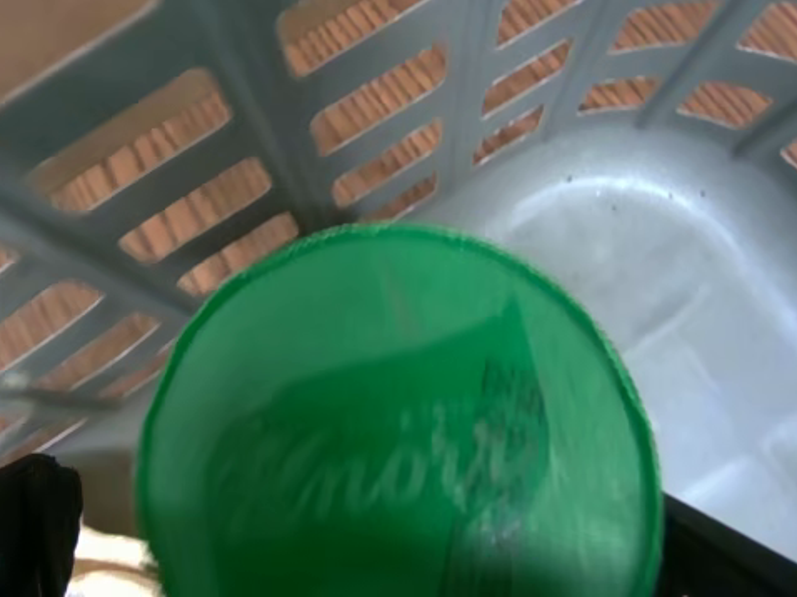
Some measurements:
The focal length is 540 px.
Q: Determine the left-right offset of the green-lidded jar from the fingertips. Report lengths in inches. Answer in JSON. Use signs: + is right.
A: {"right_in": 0.4}
